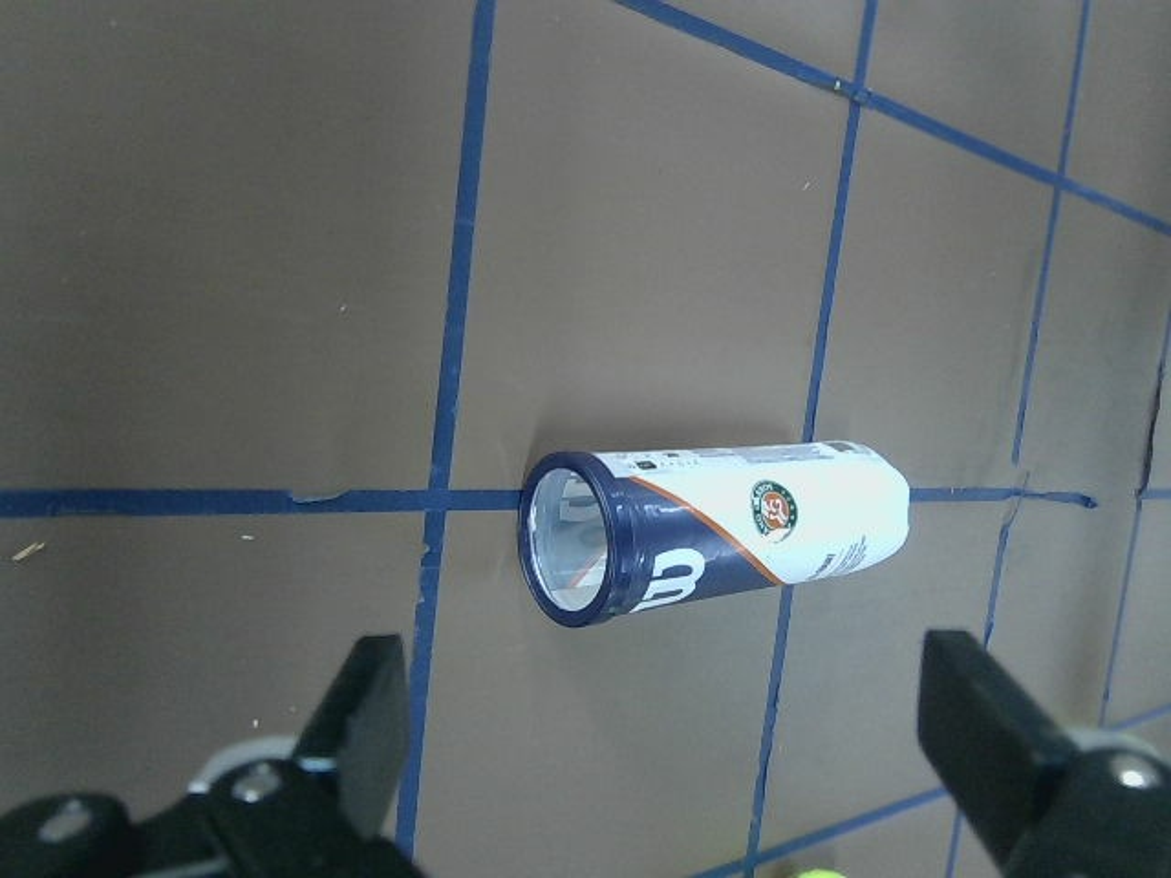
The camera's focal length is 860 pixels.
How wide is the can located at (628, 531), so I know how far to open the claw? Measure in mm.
69 mm
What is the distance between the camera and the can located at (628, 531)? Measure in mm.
352 mm
